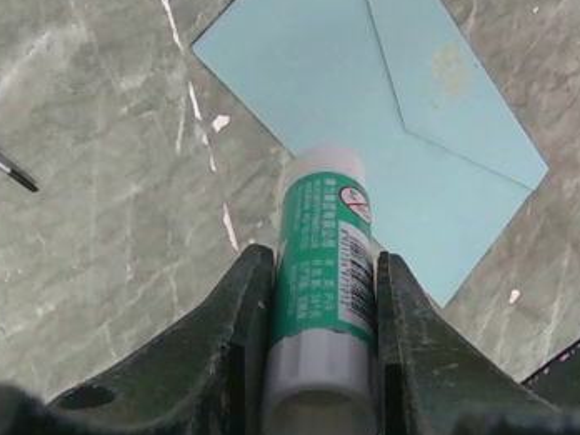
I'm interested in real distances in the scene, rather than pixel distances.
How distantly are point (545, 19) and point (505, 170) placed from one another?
9.2 centimetres

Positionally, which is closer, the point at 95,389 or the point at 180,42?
the point at 95,389

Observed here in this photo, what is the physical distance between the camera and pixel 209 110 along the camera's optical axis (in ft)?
1.035

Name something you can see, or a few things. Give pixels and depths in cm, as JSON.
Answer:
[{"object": "green glue stick", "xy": [325, 277], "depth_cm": 12.7}]

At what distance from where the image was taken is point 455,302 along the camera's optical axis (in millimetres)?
435

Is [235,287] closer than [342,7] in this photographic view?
Yes

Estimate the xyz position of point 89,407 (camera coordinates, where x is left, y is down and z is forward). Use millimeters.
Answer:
(19, 19, 74)

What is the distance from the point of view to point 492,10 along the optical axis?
0.381m

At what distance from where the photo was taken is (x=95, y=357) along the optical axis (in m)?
0.325

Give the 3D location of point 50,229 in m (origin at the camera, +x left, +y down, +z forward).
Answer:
(0.094, 0.004, 0.297)

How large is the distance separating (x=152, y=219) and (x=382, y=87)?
0.422 ft

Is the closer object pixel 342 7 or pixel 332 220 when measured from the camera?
pixel 332 220

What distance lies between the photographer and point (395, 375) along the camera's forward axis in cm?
9.1

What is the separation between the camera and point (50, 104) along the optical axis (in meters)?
0.282

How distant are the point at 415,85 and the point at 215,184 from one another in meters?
0.116

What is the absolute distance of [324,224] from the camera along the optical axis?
0.139 meters

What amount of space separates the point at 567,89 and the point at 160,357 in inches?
15.71

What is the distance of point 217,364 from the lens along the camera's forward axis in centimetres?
8.8
